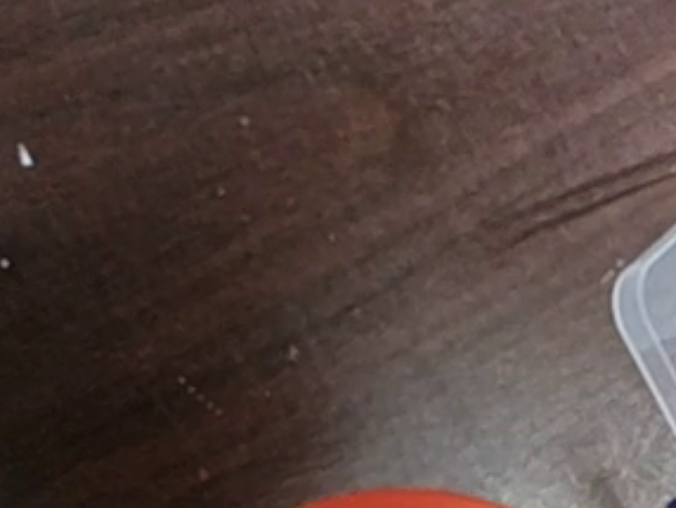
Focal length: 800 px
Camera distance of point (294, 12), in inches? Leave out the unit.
6.5
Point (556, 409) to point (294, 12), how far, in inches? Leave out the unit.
4.1
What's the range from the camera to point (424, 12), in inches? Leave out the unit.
6.8
